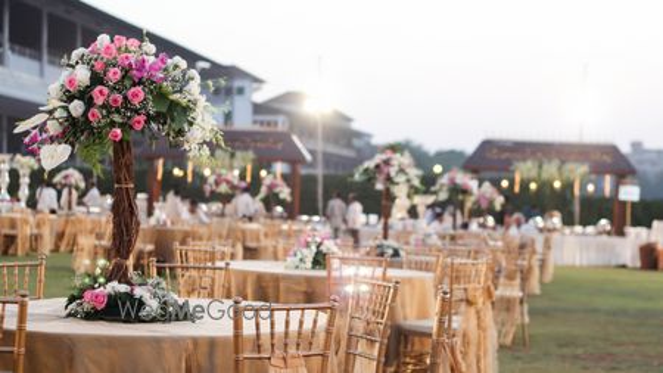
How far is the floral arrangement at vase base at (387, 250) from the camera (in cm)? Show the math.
Endpoints: (374, 248), (402, 251)
True span ≈ 25.9 cm
Span in pixels = √((402 − 374)² + (251 − 248)²) = 28 px
Focal length ≈ 1240 px
Distance from the camera = focal length × true span / span in pixels = 1240 × 25.9 / 28 = 1147.0 cm
